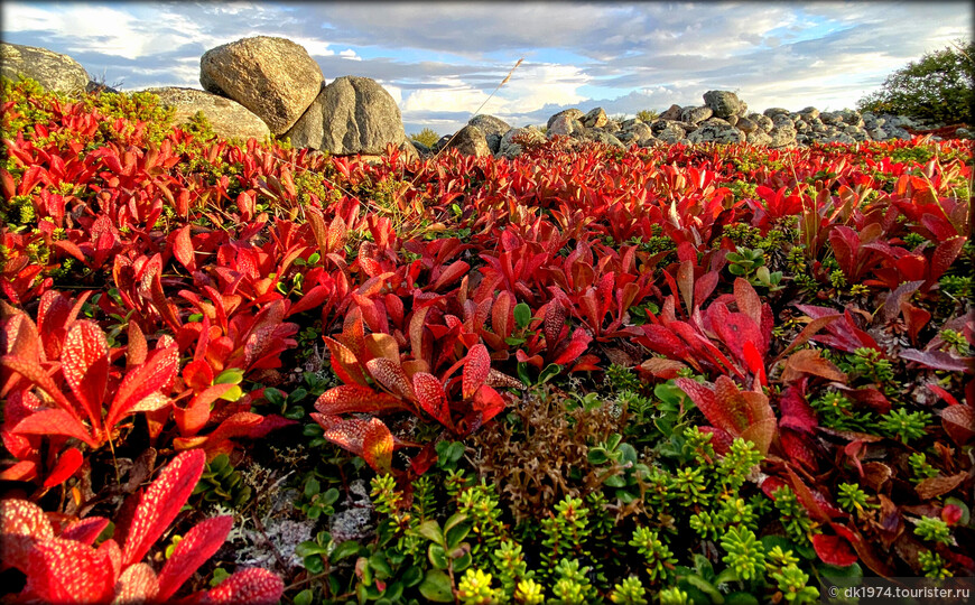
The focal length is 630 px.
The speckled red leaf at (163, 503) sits 0.147 m from the camera.
